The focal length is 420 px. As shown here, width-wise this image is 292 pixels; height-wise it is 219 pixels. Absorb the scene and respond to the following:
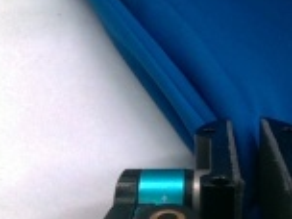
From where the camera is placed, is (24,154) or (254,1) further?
(254,1)

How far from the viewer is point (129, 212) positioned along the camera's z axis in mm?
81

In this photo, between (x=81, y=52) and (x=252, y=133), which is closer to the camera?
(x=252, y=133)

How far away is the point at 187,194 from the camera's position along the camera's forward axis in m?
0.082

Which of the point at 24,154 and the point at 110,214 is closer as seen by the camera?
the point at 110,214

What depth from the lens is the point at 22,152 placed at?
11.8cm

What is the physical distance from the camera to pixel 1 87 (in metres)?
0.131

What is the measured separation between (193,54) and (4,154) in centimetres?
6.0

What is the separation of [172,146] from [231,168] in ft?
0.085

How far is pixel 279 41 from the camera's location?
0.149 meters

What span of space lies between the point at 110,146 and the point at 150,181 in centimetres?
3.8

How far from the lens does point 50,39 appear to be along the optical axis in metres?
0.146

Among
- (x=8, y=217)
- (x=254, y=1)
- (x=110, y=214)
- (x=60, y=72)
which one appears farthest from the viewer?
(x=254, y=1)

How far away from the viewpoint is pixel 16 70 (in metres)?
0.136

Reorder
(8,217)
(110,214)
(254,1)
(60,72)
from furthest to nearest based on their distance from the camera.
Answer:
1. (254,1)
2. (60,72)
3. (8,217)
4. (110,214)

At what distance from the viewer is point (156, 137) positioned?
0.363 ft

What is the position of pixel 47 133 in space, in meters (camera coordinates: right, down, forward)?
(-0.027, 0.007, 0.122)

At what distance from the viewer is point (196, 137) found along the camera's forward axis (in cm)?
9.7

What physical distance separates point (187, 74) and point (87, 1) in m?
0.050

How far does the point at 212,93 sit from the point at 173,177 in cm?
4.0

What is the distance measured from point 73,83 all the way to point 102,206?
43 mm

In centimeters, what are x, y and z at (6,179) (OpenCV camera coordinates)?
(-3.5, 1.8, 11.2)

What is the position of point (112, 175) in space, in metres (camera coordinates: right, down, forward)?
(-0.009, 0.018, 0.115)
